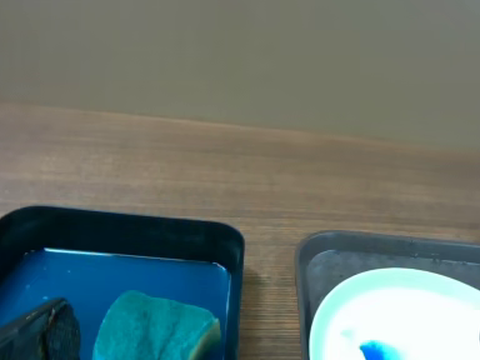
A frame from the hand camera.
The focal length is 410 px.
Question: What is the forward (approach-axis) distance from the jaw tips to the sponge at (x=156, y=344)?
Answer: 4.0 inches.

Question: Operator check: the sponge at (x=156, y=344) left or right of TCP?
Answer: Left.

